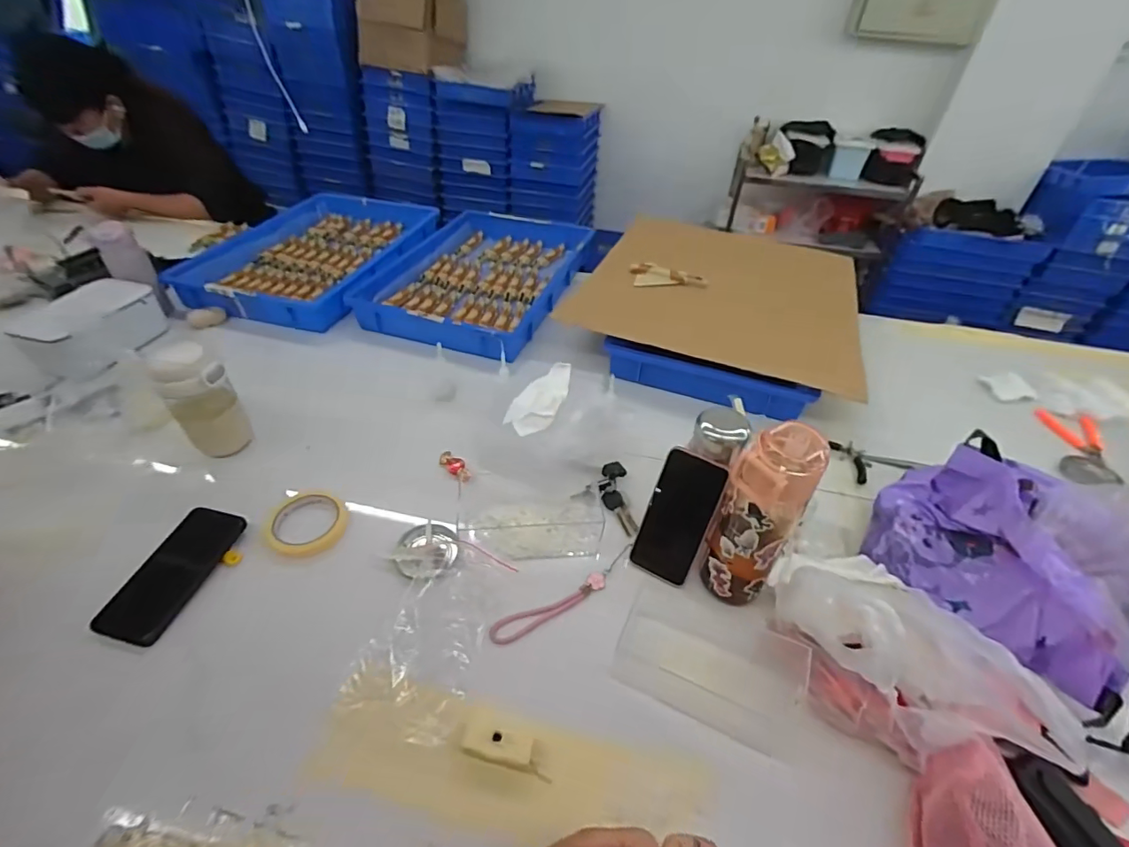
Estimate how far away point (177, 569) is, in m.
0.58
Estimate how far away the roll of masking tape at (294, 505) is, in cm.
65.7
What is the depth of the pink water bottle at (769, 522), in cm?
54.4
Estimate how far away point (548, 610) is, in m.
0.59
